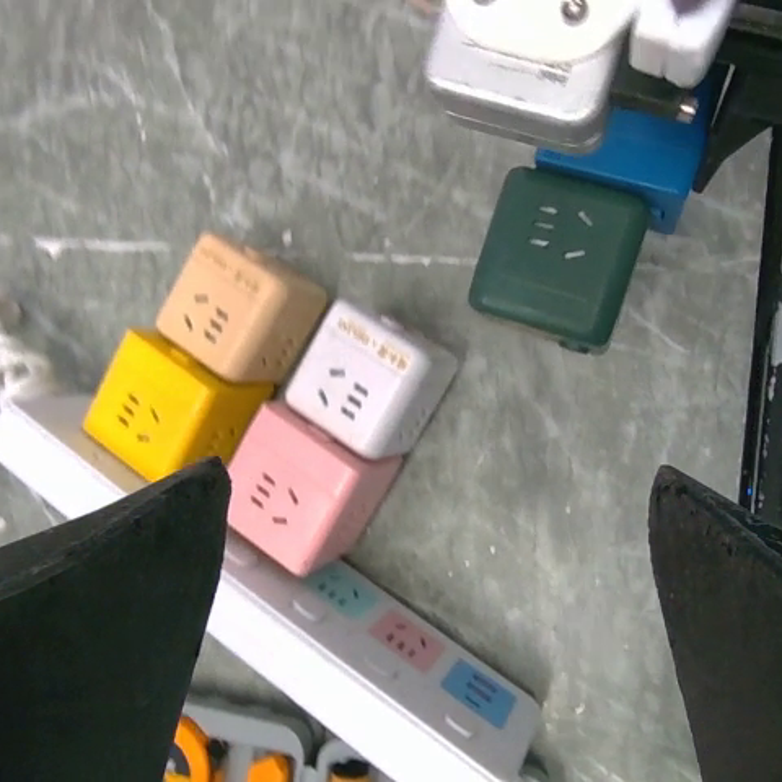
To avoid crossing, the arm entering from the image's right edge should take which object, the white cube located at 369,375 or the tan cube located at 240,307?
Answer:
The white cube
From the wrist camera's view, if the gripper slides left, is it moving away from or toward the white power strip?
Answer:
Toward
Knock the yellow cube plug located at 166,404 into the white power strip: which way does the white power strip go on camera, left or right?
Answer:
Right
Would moving the white cube located at 369,375 leftward in the camera view bring it horizontally closer to the tan cube located at 240,307?
Answer:
Yes
